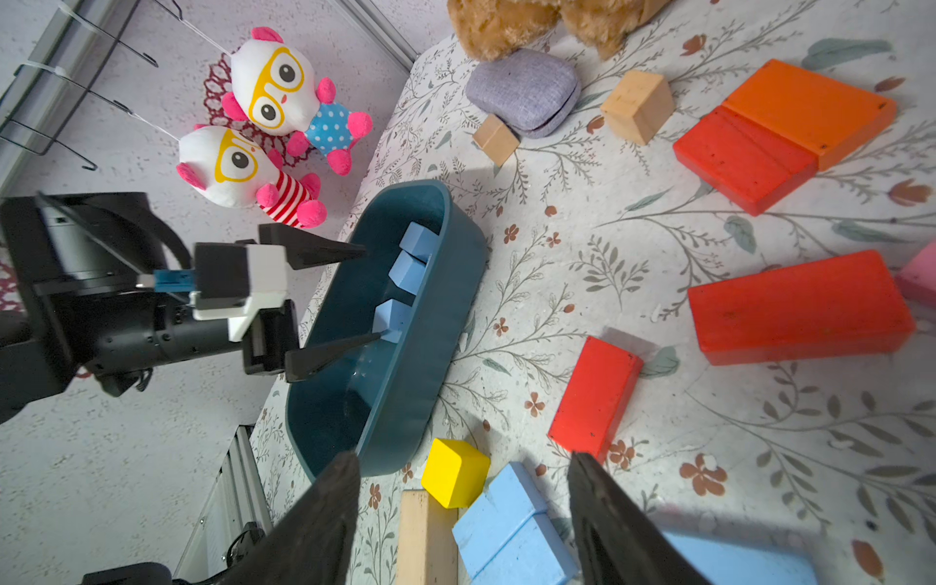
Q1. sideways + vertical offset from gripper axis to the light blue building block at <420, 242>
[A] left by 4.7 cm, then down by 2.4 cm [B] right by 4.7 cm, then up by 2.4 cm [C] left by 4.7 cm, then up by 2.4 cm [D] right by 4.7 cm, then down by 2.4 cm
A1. [A] left by 4.7 cm, then down by 2.4 cm

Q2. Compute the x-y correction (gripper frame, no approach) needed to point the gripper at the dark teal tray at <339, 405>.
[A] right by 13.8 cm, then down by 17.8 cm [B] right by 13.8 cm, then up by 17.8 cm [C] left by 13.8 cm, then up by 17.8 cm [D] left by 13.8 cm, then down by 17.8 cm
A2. [D] left by 13.8 cm, then down by 17.8 cm

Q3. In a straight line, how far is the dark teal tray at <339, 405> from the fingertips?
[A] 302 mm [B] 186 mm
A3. [A] 302 mm

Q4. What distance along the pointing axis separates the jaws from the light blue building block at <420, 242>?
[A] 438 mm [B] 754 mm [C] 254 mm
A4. [C] 254 mm

